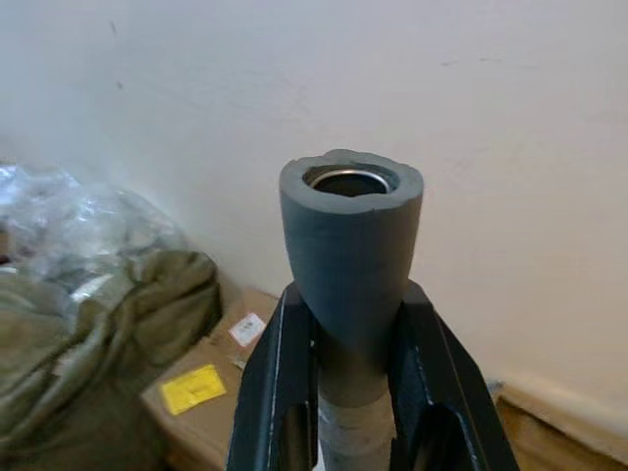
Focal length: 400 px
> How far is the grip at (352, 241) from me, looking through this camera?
roughly 65 mm
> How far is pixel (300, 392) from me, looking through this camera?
roughly 65 mm
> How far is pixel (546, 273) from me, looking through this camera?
roughly 477 mm
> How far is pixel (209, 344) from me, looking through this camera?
roughly 759 mm
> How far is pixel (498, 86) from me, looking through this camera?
roughly 389 mm
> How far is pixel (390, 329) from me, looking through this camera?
roughly 82 mm
